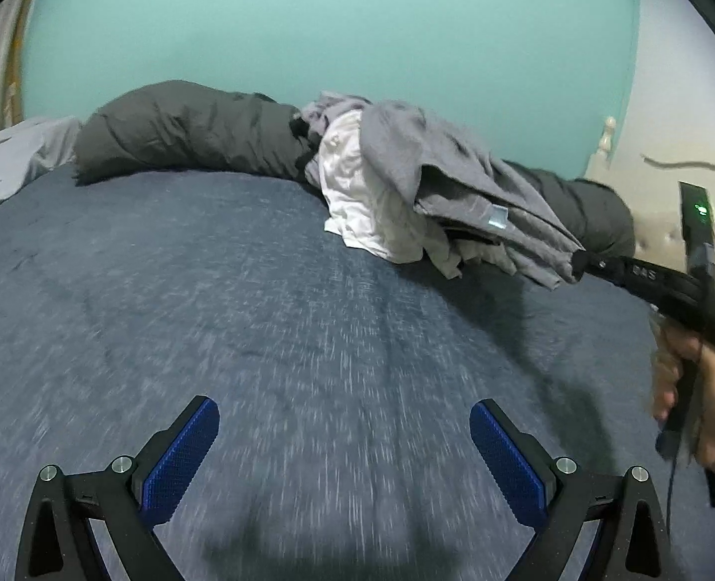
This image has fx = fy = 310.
**Which is the more distant of the spot at pixel column 334, row 416 and the spot at pixel column 486, row 432?**
spot at pixel column 334, row 416

**How far is the spot at pixel column 173, row 353 from me, looking through this camera? (in centimeters) Just the number.**
24.8

**How far from the camera would you say the spot at pixel column 286, row 62 is? (in centimeters) Just the number.**
77.3

**How far does the camera sit from the spot at pixel column 237, row 298? (in centimeters) Just the number.**
33.3

**What is the distance between the camera and the spot at pixel column 350, row 352? (in centimeters) Just the number.**
31.1

